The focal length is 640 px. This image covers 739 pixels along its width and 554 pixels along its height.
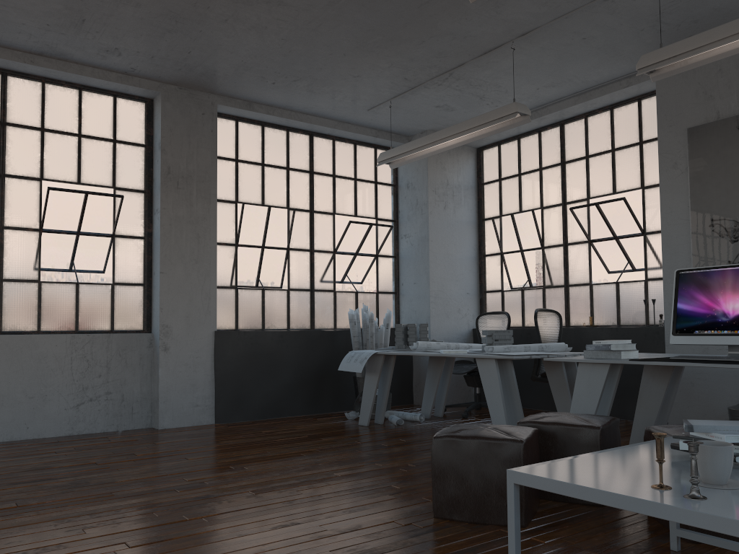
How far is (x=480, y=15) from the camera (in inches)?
191

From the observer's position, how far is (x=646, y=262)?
20.4 ft

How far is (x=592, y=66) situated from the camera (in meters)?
5.80

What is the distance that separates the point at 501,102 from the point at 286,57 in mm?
2406

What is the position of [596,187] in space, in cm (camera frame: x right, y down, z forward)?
(237, -113, 669)

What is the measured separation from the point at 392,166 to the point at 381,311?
1920 millimetres

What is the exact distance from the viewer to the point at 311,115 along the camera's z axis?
7.05m

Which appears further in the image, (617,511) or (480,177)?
(480,177)

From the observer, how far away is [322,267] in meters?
7.34

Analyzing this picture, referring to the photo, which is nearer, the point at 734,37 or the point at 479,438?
the point at 479,438

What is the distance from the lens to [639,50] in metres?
5.49

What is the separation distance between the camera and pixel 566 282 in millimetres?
6938

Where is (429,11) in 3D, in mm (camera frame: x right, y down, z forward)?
(445, -2113, 4776)

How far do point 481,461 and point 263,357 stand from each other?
395 centimetres

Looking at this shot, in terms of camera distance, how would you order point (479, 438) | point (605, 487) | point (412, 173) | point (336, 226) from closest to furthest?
point (605, 487), point (479, 438), point (412, 173), point (336, 226)

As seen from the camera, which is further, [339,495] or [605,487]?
[339,495]

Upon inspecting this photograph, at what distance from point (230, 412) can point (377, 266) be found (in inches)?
102

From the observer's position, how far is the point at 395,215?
7.98 meters

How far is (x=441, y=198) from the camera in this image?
7666 millimetres

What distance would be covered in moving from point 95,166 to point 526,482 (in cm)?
529

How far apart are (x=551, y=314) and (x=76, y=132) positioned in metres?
4.75

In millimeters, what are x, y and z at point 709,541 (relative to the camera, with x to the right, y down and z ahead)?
(1292, 939, 2435)

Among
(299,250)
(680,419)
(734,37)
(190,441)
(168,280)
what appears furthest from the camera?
(299,250)
